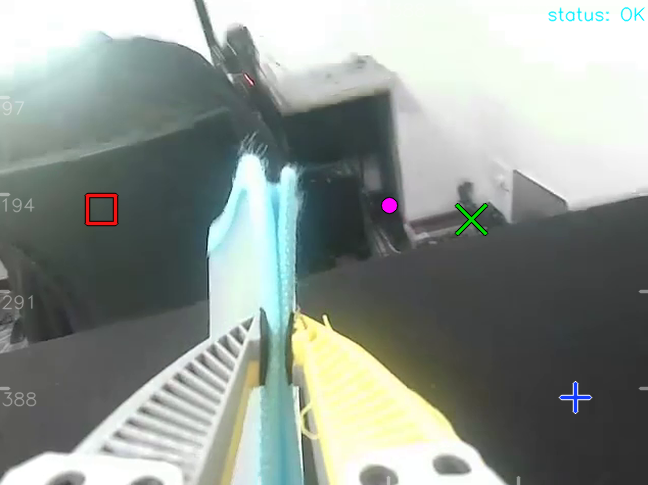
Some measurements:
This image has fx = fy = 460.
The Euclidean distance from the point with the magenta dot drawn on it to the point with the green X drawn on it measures 0.37 m.
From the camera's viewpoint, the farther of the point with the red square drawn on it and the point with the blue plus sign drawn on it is the point with the red square drawn on it.
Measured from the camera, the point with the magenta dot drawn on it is 1.79 m away.
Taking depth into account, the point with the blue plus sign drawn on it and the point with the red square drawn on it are 0.68 m apart.
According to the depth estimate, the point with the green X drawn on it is 1.90 m from the camera.
